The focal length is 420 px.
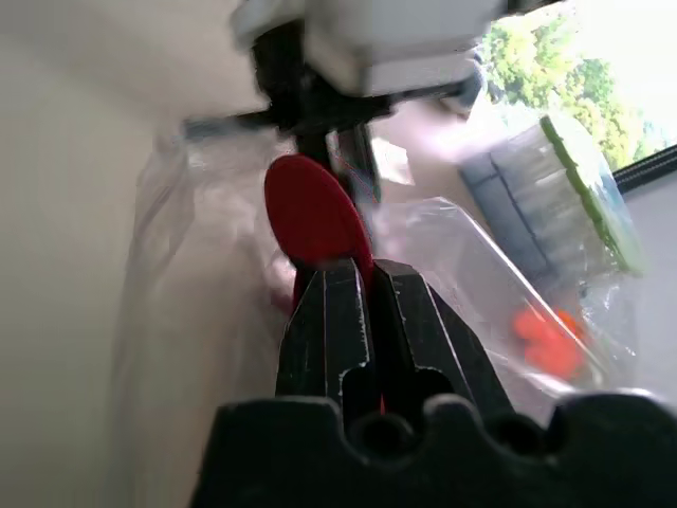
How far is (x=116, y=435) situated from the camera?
159 millimetres

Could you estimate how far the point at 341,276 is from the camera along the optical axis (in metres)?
0.084

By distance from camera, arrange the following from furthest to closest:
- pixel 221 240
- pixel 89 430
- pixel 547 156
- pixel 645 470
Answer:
pixel 547 156 > pixel 221 240 > pixel 89 430 > pixel 645 470

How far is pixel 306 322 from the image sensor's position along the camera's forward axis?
0.238 ft

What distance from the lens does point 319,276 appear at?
8.4 centimetres

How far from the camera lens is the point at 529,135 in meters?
0.472

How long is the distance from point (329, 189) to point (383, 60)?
0.048m

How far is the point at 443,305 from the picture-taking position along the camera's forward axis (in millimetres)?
77

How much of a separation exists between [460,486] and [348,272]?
0.044 meters

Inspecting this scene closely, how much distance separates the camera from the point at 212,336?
20.3cm

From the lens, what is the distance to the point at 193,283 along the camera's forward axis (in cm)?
20.8

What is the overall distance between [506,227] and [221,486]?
1.609ft

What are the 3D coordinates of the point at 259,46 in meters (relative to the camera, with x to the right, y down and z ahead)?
(-0.029, -0.083, 0.165)

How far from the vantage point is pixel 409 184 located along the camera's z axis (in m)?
0.412

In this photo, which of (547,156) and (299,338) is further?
(547,156)

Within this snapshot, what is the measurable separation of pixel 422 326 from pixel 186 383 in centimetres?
14.7

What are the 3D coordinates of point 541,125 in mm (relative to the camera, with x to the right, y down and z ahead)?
(235, -145, 466)

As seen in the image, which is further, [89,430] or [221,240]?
[221,240]

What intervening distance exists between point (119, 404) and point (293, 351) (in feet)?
0.433

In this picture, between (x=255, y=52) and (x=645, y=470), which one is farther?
(x=255, y=52)

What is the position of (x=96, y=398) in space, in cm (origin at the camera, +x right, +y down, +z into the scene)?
(-9.2, 5.6, 16.0)

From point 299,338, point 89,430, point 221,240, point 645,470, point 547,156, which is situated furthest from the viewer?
point 547,156

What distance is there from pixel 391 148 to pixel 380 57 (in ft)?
0.996
